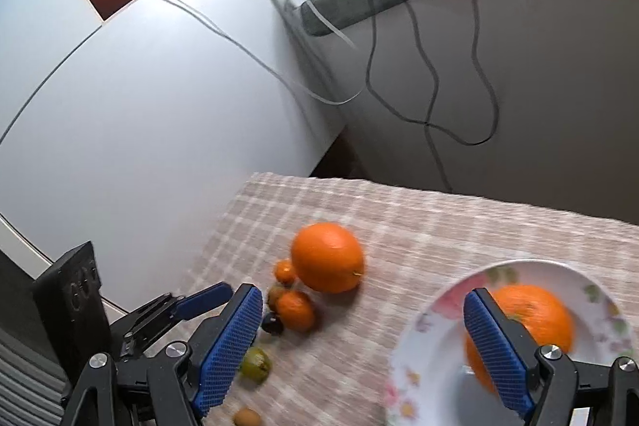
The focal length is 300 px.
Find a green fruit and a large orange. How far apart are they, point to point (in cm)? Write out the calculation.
Green fruit: pixel (255, 366), depth: about 24.9 cm
Large orange: pixel (327, 257), depth: about 25.4 cm
Offset across the image: about 13.4 cm
Depth offset = 25.4 - 24.9 = 0.5 cm
Straight-line distance = sqrt(offset across the image^2 + depth offset^2) = sqrt(13.4^2 + 0.5^2) = 13.4 cm
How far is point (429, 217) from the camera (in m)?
0.300
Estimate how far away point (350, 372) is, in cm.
23.3
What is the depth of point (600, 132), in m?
0.384
